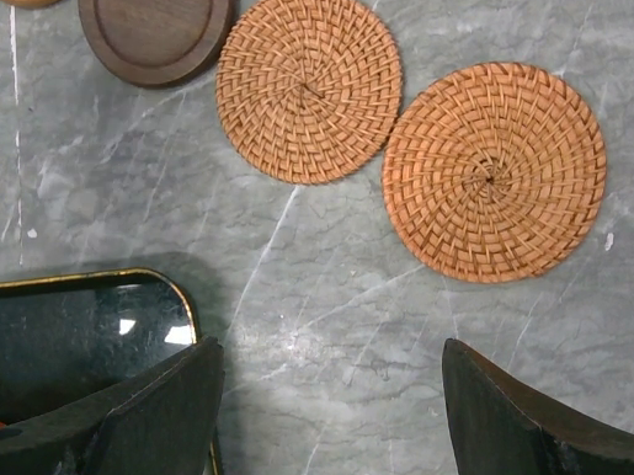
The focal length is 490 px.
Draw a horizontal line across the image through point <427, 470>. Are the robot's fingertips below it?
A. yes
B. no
B
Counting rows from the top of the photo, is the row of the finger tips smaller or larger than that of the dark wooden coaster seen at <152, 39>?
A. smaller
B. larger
B
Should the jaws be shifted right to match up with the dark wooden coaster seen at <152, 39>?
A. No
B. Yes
A
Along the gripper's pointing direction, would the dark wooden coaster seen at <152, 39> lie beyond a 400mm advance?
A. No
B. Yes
A
